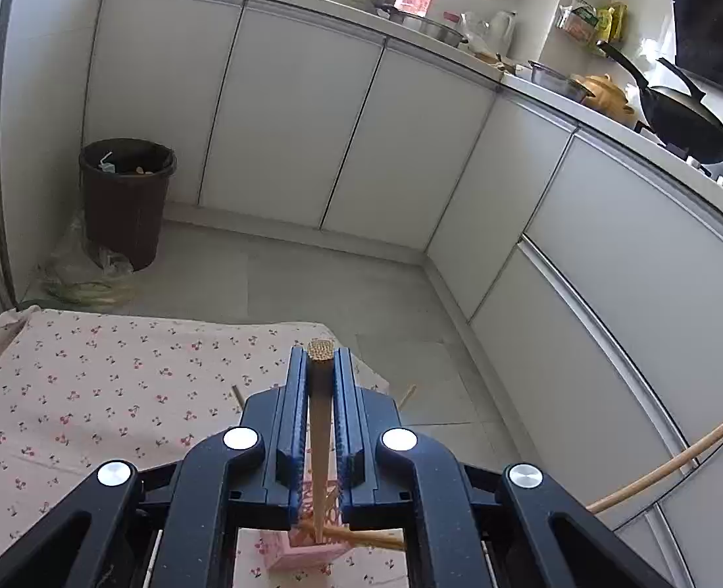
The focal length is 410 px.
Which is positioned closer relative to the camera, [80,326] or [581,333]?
[80,326]

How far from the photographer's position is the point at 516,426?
37.80 inches

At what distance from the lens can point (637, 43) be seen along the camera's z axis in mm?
1064

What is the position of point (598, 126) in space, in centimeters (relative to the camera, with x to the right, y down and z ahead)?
(54.5, -36.0, 74.6)

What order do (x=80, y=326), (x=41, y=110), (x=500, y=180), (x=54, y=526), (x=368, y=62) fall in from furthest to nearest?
(x=500, y=180) → (x=368, y=62) → (x=41, y=110) → (x=80, y=326) → (x=54, y=526)

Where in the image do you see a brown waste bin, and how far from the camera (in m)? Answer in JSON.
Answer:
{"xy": [126, 211], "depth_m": 0.825}

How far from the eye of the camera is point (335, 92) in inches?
40.55

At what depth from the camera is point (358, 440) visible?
8.4 cm

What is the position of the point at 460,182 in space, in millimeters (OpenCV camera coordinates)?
(336, -367, 1302)

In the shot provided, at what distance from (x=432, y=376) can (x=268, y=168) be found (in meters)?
0.76

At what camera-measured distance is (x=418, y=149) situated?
1.20 metres

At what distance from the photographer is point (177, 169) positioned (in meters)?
1.06

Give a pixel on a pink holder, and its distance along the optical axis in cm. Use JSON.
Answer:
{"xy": [304, 553], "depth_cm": 29.0}

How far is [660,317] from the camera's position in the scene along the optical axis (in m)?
0.61

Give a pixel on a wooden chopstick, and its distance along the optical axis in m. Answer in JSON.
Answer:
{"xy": [322, 411], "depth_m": 0.121}

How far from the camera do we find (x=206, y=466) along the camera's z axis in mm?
68

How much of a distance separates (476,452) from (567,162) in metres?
0.73

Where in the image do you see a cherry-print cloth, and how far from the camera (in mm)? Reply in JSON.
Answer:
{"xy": [93, 411], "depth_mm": 391}

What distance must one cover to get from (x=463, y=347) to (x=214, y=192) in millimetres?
902

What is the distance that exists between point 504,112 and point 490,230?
369mm

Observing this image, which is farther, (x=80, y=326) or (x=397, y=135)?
(x=397, y=135)
